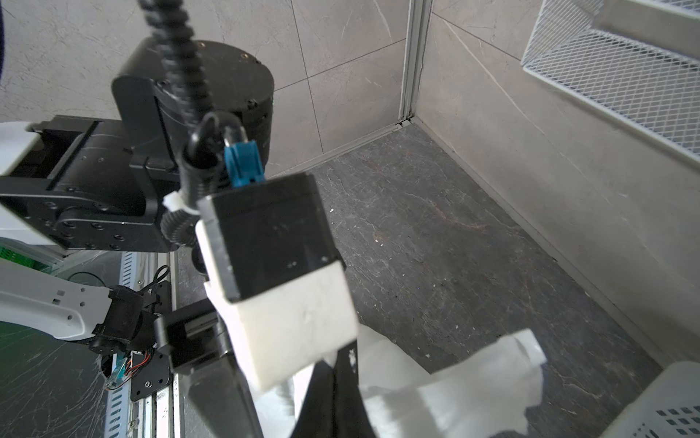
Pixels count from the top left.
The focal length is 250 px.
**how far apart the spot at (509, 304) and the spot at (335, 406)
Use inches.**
18.7 inches

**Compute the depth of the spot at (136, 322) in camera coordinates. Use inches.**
16.2 inches

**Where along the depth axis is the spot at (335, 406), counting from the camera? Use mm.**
67 millimetres

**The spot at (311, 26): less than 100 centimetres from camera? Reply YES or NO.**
YES

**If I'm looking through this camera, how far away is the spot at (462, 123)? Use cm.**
57.4 centimetres

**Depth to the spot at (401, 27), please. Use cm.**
57.1 centimetres

